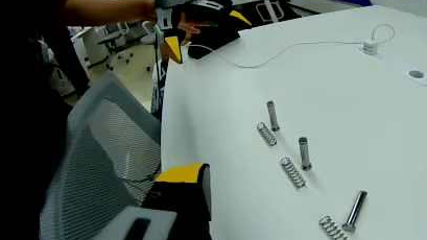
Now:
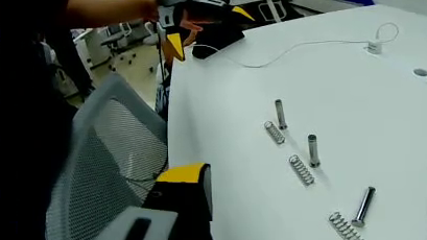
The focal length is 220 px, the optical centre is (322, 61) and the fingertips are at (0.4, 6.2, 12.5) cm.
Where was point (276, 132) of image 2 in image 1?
[268, 133]
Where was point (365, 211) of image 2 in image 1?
[356, 215]
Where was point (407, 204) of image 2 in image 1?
[400, 207]
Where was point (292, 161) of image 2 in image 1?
[284, 163]
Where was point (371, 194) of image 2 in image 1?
[363, 198]
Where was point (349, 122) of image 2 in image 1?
[342, 124]
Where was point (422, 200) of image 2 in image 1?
[416, 204]
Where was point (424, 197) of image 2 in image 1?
[418, 201]
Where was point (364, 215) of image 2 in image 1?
[355, 219]
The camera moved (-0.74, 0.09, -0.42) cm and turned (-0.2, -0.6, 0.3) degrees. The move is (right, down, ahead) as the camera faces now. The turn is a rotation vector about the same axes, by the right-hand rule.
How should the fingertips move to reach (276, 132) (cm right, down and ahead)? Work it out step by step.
In image 1: (268, 133)
Lens distortion: small
Corrected for the turn = (268, 133) rotated by (0.2, 0.6, -0.3) degrees = (271, 132)
Parallax in x = 271 - 276 = -5 px, too small to triangulate
Depth by eye ≈ 35.9 cm
Right of the camera ≈ -7.9 cm
Down from the camera ≈ 12.1 cm
Offset = (right, down, depth) - fingertips = (-7.9, 12.1, 35.9) - (0.4, 6.2, 12.5) = (-8.3, 5.9, 23.4) cm
Is that point where the fingertips would close? no
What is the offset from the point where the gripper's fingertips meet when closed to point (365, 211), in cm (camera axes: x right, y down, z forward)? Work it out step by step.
In image 1: (356, 215)
Lens distortion: too large to triangulate
Depth by eye ≈ 21.8 cm
Right of the camera ≈ 5.3 cm
Down from the camera ≈ 18.1 cm
Offset = (right, down, depth) - fingertips = (5.3, 18.1, 21.8) - (0.4, 6.2, 12.5) = (4.9, 11.9, 9.3) cm
Is that point where the fingertips would close? no
